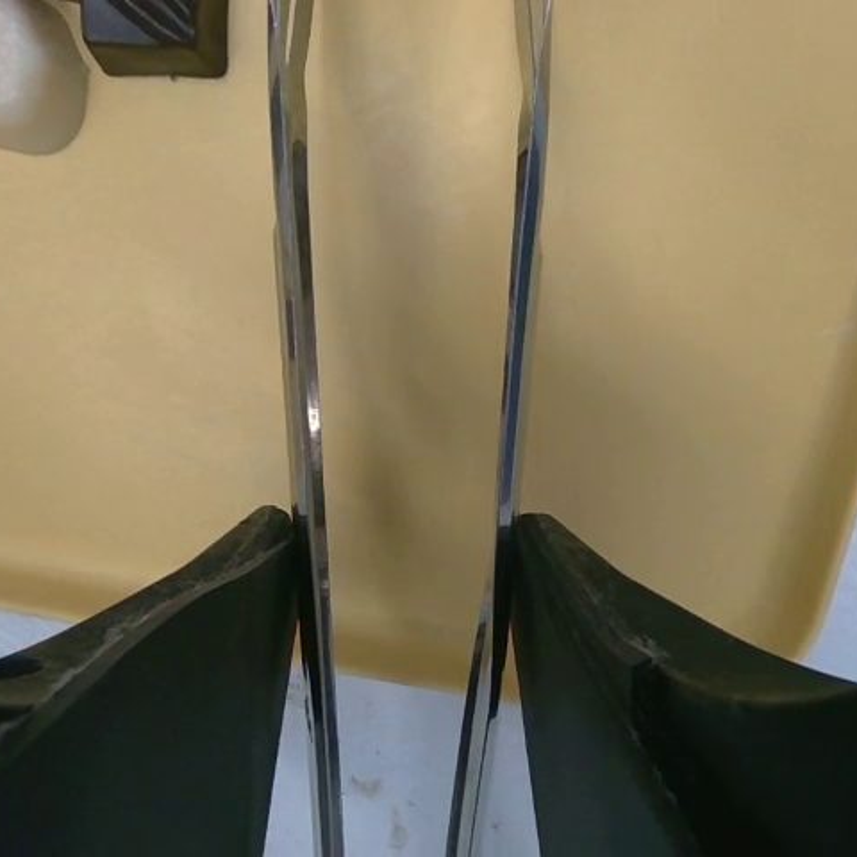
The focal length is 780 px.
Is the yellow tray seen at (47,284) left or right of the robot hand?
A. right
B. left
B
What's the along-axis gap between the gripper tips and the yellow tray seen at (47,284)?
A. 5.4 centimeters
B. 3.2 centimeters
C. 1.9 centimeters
A
